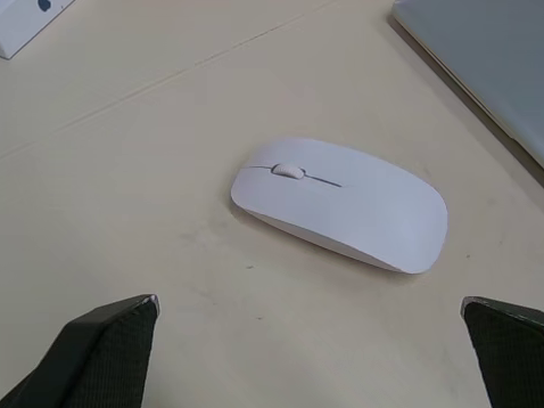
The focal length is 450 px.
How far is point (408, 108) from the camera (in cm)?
26.3
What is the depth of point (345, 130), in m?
0.256
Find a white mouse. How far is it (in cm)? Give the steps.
Pixel: (337, 197)
Edges: (246, 164), (444, 236)
Size in pixels = √((444 - 246)² + (236 - 164)²) = 211 px
Real size ≈ 10.6 cm
Distance = focal length × real size / size in pixels = 450 × 10.6 / 211 = 22.6 cm
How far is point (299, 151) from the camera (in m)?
0.235
